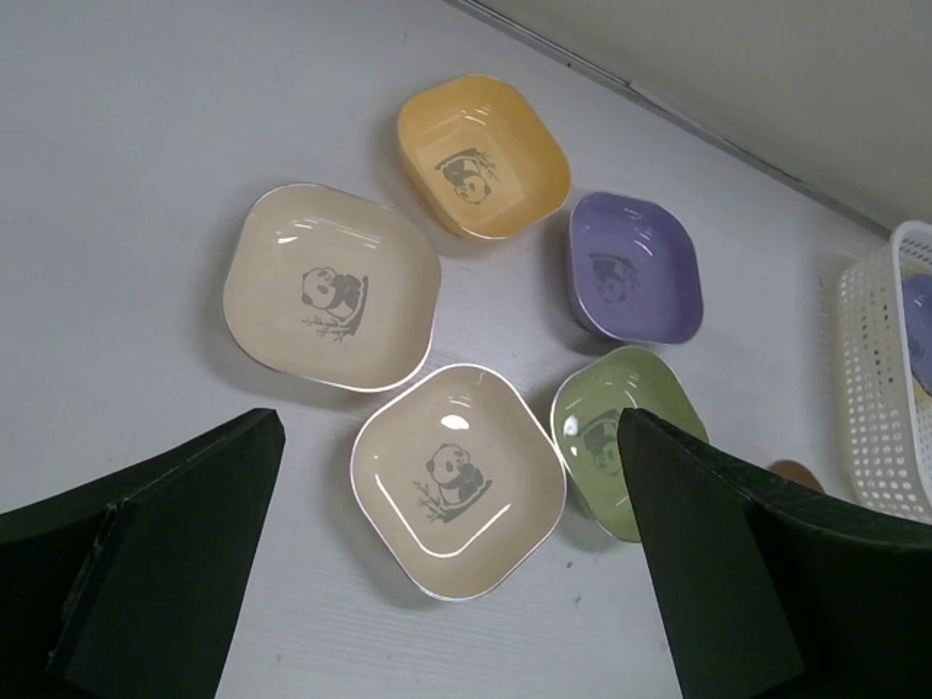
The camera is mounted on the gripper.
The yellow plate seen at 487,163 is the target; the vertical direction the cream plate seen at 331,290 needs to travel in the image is up.
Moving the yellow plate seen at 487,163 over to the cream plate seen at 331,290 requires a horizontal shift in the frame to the left.
